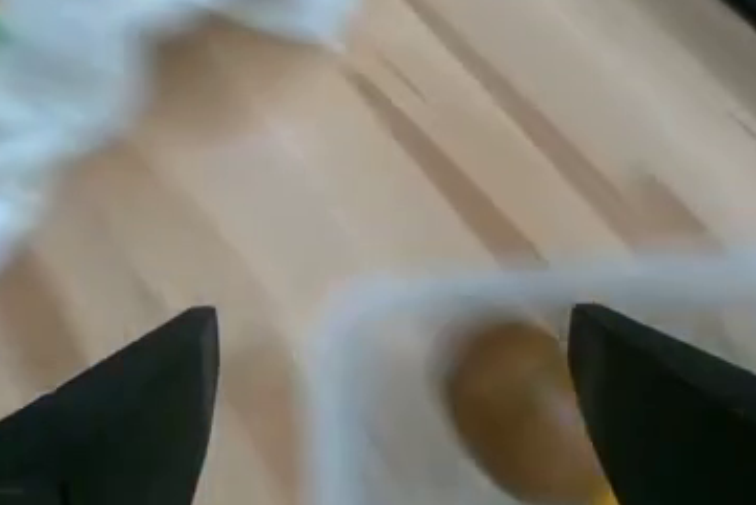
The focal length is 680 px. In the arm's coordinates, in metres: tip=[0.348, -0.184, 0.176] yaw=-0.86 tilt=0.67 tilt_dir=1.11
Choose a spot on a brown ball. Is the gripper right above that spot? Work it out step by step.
Brown ball: pixel (518, 405)
Where the gripper would land: (479, 364)
Offset right in the image ~ 0.012 m
Offset up in the image ~ -0.013 m
Image right, in the arm's axes = (cos(yaw), sin(yaw)) = (cos(-0.86), sin(-0.86)) = (0.652, -0.758)
Image up, in the arm's axes = (-sin(yaw), cos(yaw)) = (0.758, 0.652)
Move = offset right * image right + offset up * image up = 0.012 * (0.652, -0.758) + (-0.013) * (0.758, 0.652) = (-0.002, -0.018) m
Goal = tip + move = (0.348, -0.184) + (-0.002, -0.018) = (0.346, -0.202) m
Length of the move = sqrt((-0.002)**2 + (-0.018)**2) = 0.018 m
Lined up (within 0.02 m)? 0.018 < 0.02, so yes
